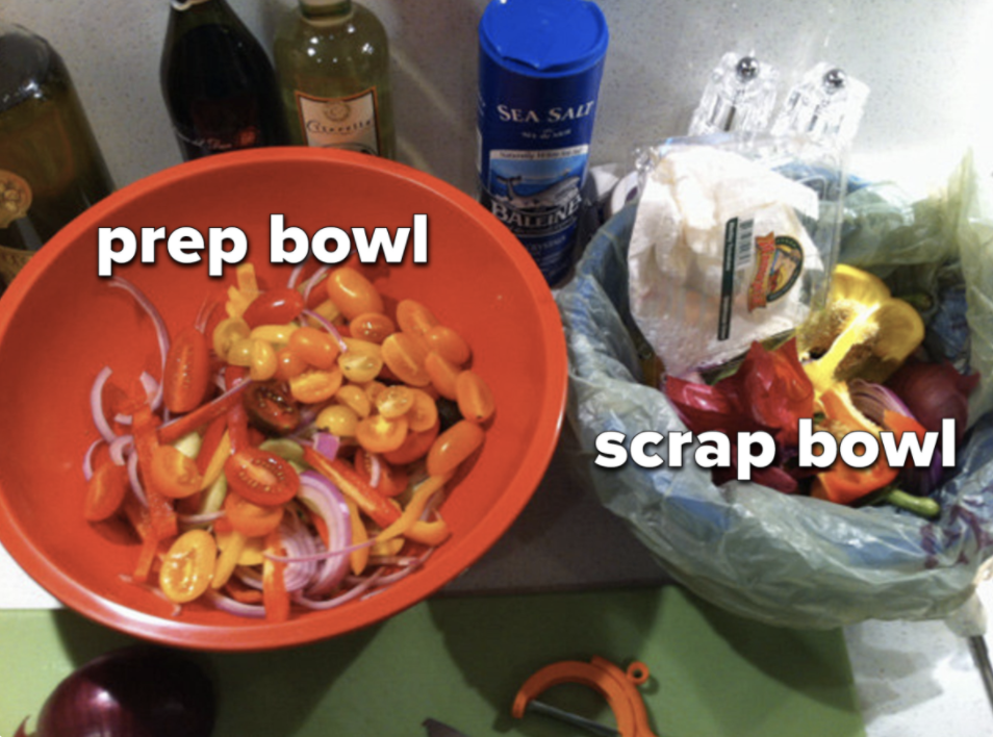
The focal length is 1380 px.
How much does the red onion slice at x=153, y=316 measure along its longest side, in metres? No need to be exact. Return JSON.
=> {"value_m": 0.07}
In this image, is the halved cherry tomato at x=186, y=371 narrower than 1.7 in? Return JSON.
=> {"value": true}
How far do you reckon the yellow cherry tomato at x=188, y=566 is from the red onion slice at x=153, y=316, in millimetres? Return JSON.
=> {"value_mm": 146}
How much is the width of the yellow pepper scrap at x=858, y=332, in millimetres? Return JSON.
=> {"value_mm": 65}
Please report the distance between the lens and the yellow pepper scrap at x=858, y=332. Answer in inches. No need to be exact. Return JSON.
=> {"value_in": 29}
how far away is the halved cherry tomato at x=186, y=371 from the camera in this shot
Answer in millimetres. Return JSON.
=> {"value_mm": 695}
